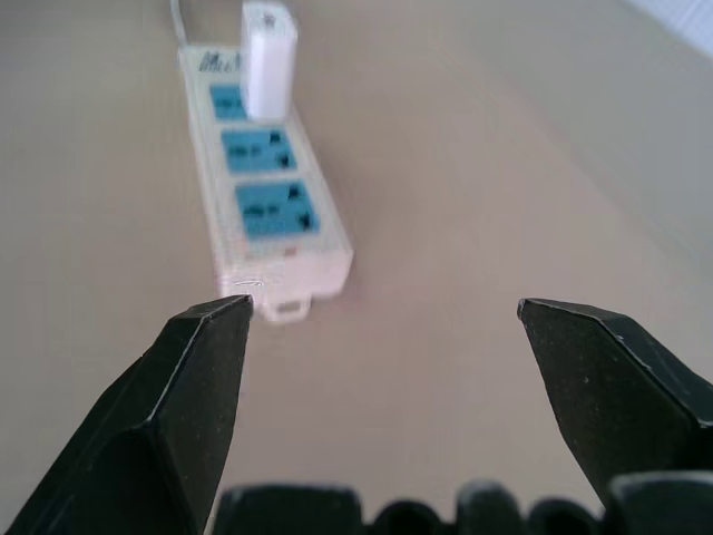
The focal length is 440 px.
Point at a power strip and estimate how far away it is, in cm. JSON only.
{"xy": [283, 251], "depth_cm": 19.5}
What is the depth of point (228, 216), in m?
0.20
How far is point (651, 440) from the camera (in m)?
0.06
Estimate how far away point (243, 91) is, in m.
0.25
